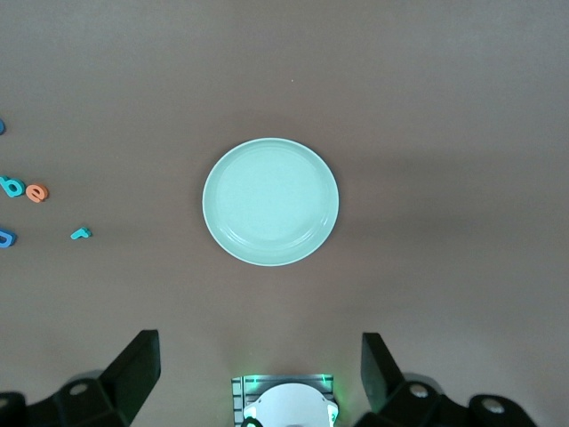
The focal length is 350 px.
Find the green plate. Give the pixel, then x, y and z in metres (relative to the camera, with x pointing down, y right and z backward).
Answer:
(271,201), at (-0.020, -0.023, -0.521)

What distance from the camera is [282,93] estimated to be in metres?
0.468

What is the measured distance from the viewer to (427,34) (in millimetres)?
447

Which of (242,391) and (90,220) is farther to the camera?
(242,391)

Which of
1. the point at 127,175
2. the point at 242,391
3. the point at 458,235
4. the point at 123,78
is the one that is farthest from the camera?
the point at 242,391

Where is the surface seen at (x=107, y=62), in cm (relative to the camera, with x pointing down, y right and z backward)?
(-19.8, -23.4, -44.4)

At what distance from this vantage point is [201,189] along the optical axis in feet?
1.688

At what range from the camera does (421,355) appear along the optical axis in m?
0.658

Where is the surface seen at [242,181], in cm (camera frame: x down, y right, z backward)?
(-5.0, -6.5, -50.6)

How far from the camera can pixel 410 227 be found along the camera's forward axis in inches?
21.76

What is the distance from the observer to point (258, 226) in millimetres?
535

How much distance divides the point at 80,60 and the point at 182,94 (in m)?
0.134

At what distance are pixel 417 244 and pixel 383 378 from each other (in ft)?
1.593

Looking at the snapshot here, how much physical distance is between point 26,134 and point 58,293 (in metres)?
0.262

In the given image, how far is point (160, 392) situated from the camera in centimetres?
66.7

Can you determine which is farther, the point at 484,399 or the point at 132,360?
the point at 132,360

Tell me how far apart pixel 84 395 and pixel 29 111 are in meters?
0.502

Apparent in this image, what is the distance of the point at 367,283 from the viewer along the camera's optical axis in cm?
59.1
